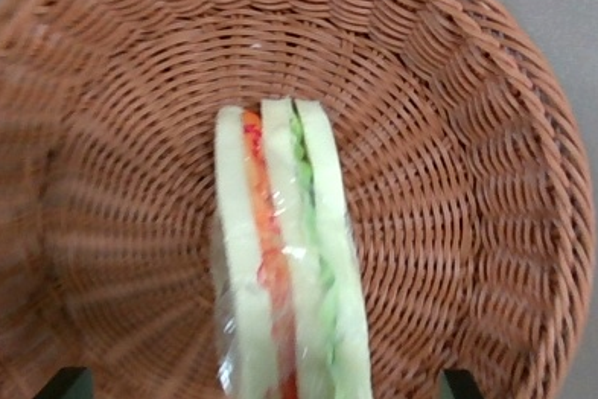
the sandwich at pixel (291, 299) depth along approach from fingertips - 47 mm
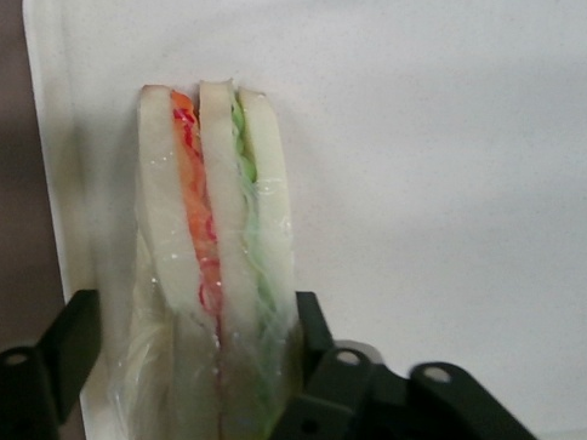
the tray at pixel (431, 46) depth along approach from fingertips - 42 mm
